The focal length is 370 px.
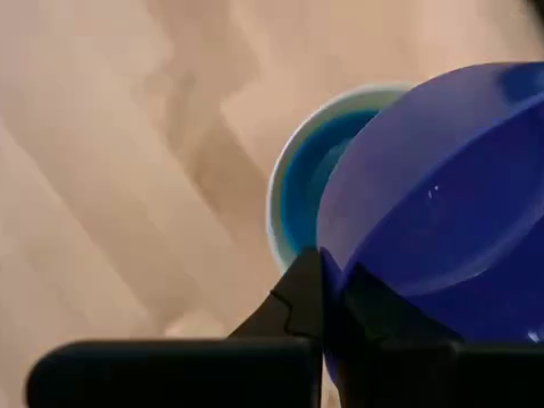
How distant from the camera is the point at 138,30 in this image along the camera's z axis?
276 millimetres

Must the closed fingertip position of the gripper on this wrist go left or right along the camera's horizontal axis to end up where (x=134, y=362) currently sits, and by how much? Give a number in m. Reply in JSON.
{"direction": "left", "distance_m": 0.029}

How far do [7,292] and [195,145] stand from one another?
0.632 feet

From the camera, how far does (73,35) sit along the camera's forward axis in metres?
0.276

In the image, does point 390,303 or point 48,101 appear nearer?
point 390,303

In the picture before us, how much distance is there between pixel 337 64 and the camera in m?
0.278

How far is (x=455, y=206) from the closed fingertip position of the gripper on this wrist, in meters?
0.062

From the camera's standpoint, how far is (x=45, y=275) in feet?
0.988

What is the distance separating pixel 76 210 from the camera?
0.294m

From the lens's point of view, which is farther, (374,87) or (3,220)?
(3,220)

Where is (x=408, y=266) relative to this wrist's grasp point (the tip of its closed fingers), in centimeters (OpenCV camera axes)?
(3.8, 0.6, 3.4)

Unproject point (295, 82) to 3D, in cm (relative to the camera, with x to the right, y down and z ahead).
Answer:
(1.8, -9.3, 28.0)

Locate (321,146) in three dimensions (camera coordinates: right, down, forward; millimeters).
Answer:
(32, -37, 234)

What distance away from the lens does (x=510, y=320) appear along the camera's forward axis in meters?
0.133

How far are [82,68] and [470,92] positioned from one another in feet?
0.916

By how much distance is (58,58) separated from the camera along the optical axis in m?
0.278

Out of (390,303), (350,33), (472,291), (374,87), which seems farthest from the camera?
(350,33)

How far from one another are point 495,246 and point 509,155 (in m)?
0.037

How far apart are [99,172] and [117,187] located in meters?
0.017

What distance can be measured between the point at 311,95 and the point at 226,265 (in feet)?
0.492

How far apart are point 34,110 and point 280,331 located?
30.1cm

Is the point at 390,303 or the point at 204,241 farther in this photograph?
the point at 204,241

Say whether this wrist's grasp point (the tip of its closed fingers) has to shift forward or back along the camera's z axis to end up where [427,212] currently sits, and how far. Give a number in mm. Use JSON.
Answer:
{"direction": "forward", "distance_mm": 26}

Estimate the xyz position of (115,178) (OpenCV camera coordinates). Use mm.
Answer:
(-121, -20, 291)

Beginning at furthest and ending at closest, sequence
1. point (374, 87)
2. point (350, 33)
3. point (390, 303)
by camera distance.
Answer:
point (350, 33) > point (374, 87) > point (390, 303)

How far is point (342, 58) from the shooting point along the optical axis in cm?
27.8

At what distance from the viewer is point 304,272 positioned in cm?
8.5
